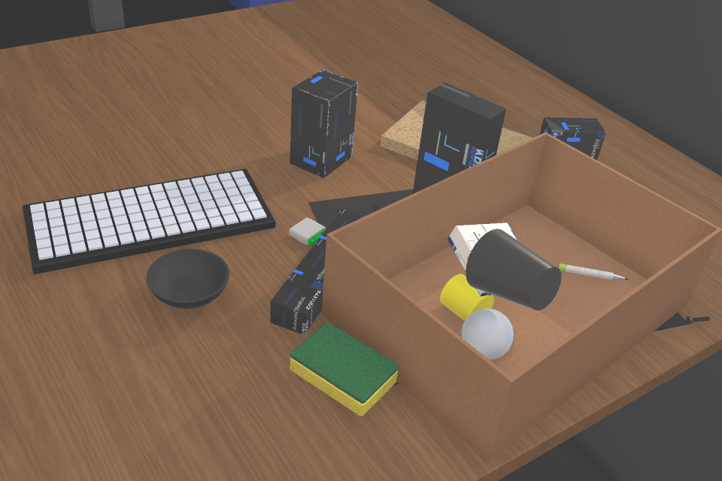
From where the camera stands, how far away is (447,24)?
1.603m

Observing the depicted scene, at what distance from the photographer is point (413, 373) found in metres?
0.803

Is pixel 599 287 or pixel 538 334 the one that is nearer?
pixel 538 334

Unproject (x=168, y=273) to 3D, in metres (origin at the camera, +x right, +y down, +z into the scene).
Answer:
(-0.230, 0.039, 0.924)

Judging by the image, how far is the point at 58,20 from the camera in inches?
124.98

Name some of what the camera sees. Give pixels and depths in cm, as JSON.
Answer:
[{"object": "keyboard", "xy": [143, 219], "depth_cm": 99.2}, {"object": "ball", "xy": [488, 332], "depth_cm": 83.0}]

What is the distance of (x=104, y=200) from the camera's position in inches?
40.07

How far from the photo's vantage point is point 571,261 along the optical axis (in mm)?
1015

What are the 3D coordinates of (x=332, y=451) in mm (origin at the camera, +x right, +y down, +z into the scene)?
(-28, 207, 760)

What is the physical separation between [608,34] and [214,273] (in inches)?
32.05

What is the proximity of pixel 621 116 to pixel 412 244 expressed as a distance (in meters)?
0.597

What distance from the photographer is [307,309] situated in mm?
859

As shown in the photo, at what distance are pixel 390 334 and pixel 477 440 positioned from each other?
0.451 ft

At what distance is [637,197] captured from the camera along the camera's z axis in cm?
96.4

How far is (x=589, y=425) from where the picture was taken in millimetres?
840

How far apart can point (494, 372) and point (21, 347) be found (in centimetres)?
50.3

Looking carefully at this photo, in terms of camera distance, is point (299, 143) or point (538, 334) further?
point (299, 143)
